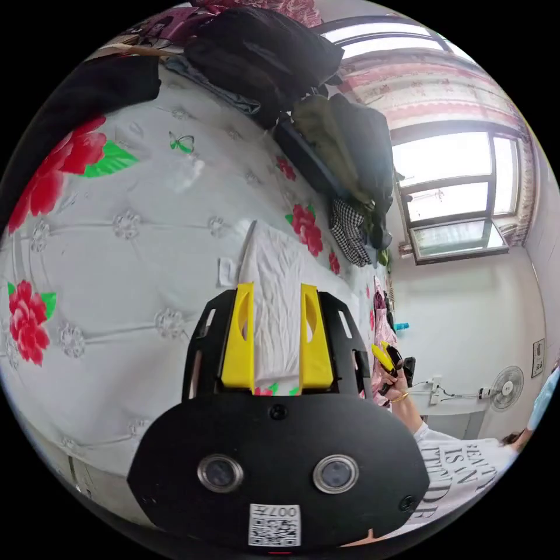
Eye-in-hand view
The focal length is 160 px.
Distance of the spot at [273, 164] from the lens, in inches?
12.7 inches
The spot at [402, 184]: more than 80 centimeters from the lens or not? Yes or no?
yes
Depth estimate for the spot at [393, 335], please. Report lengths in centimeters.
100.2 centimeters
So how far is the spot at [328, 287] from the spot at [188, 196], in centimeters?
37.9 centimeters
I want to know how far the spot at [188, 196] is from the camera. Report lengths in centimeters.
17.3 centimeters
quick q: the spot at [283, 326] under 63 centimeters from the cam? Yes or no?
yes
